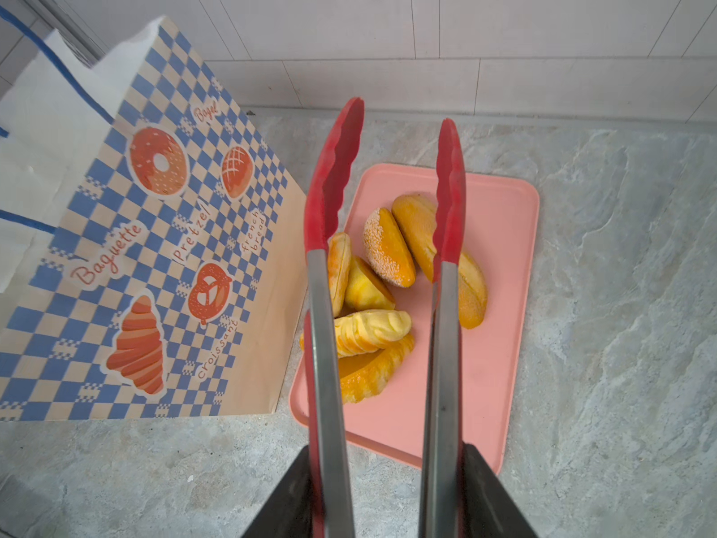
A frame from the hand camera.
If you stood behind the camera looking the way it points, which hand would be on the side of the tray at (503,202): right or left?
right
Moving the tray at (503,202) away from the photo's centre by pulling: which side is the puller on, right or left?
right
